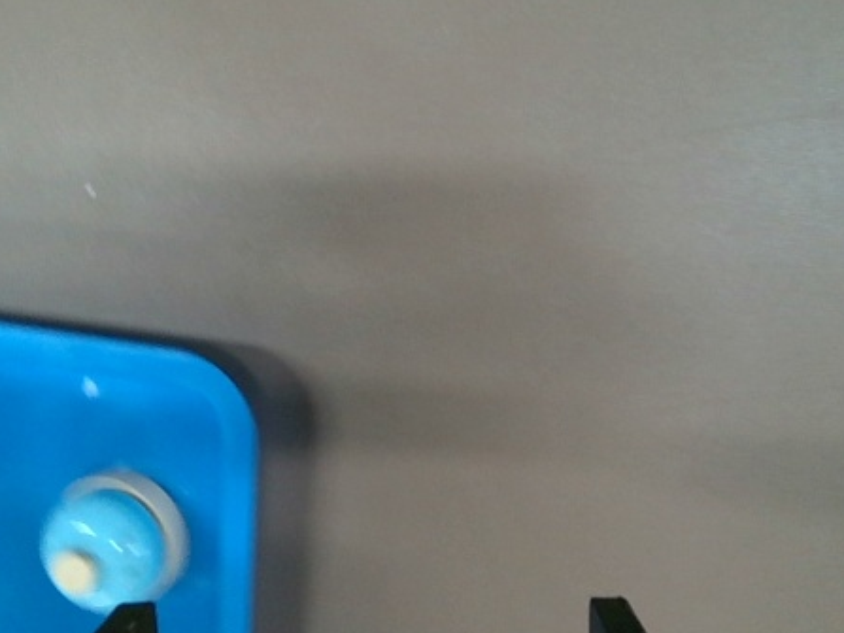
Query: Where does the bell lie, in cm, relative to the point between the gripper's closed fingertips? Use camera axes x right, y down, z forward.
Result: (-12.7, 2.8, 16.0)
